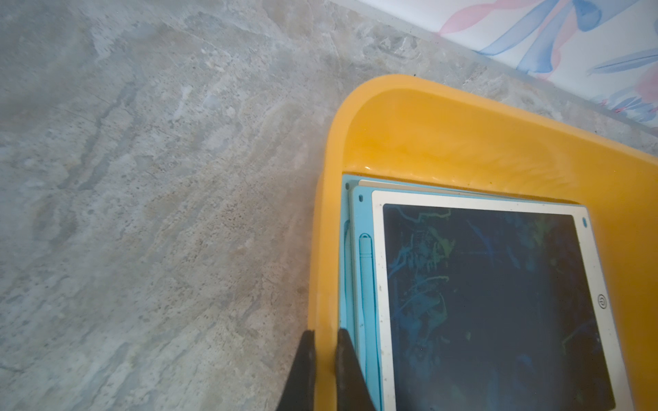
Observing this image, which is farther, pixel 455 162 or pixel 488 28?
pixel 488 28

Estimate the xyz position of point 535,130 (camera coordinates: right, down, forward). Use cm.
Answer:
(13.4, -4.6, 14.6)

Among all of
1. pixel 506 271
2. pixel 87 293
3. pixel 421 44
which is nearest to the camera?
pixel 87 293

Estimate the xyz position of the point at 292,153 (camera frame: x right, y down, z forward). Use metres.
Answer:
(-0.023, -0.037, 0.168)

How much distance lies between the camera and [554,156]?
0.541ft

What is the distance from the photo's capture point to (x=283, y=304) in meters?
0.145

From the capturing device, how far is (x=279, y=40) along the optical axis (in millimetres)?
184

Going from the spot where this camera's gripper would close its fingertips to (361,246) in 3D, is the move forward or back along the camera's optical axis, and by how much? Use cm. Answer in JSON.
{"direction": "forward", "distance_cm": 5.3}

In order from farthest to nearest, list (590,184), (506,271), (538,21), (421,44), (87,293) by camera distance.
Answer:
(538,21), (421,44), (590,184), (506,271), (87,293)

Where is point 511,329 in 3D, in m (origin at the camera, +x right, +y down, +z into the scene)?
(0.134, 0.082, 0.164)

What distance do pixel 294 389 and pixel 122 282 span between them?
116mm

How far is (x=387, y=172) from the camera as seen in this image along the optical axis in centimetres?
17.8

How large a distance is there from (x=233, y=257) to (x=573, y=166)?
254 mm

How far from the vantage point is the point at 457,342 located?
150mm

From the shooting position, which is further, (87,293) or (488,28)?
(488,28)

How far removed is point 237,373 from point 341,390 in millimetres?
94

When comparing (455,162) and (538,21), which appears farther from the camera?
(538,21)

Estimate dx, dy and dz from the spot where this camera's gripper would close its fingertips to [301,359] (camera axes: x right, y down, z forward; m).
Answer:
(-0.008, -0.004, -0.019)

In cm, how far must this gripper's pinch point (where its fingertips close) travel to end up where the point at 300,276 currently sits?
5.9

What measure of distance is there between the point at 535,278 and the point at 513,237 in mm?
34

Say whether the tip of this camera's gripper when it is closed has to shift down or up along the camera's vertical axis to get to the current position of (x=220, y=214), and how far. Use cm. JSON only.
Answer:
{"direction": "up", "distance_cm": 4.7}

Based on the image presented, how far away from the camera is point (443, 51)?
247 millimetres

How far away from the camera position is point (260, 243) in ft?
0.488

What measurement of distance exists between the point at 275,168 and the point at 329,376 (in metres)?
0.121

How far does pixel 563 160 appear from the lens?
0.553 feet

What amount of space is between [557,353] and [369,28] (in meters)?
0.297

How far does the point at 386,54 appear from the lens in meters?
0.220
